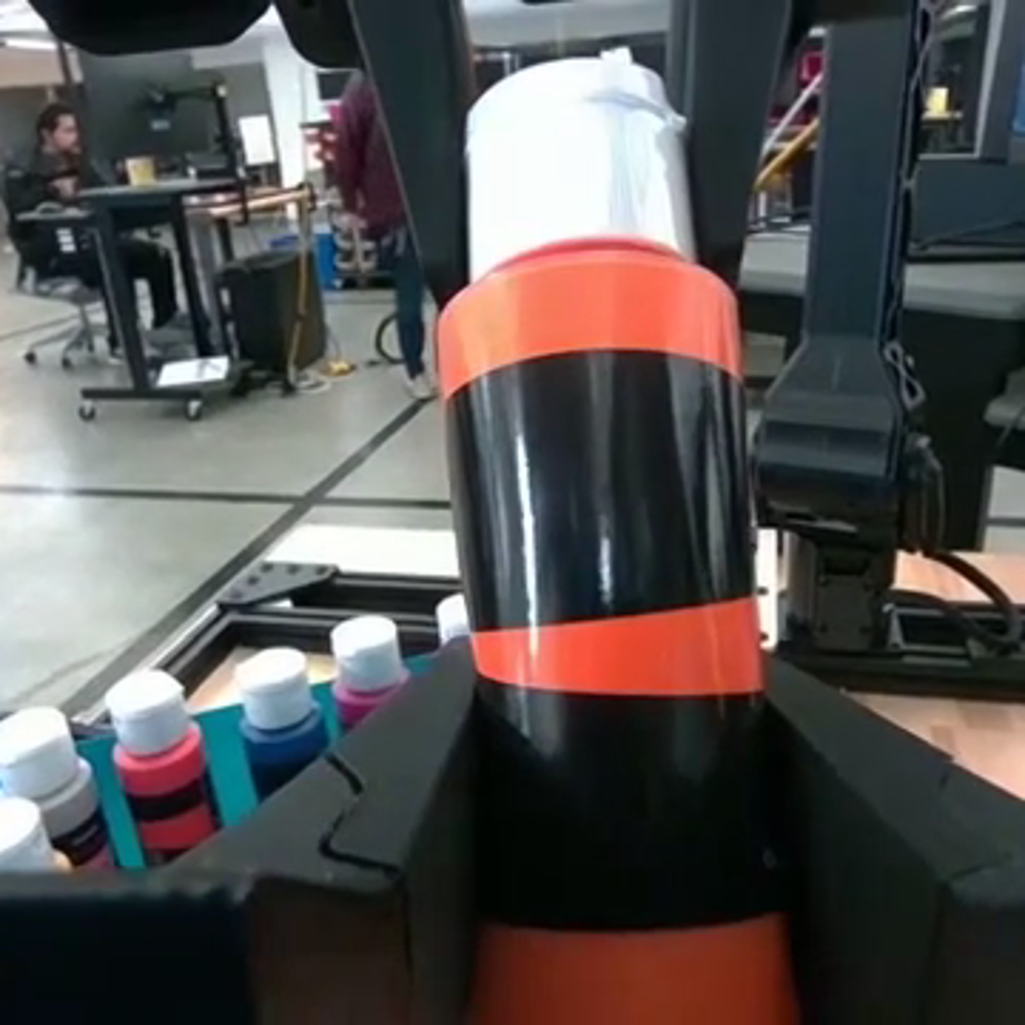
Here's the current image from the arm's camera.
Does the white cap at pixel (x=274, y=673) lie within pixel columns width / 2 to width? Answer: no
Going sideways from the right border of the picture to the white cap at pixel (x=274, y=673), would the path cross the smooth cylindrical orange-and-black paint bottle at pixel (x=590, y=337)'s horizontal position? Answer: yes
A robot must accept the correct claim about distance to the camera. Which does it accept: the white cap at pixel (x=274, y=673) is nearer or the smooth cylindrical orange-and-black paint bottle at pixel (x=590, y=337) is nearer? Answer: the smooth cylindrical orange-and-black paint bottle is nearer
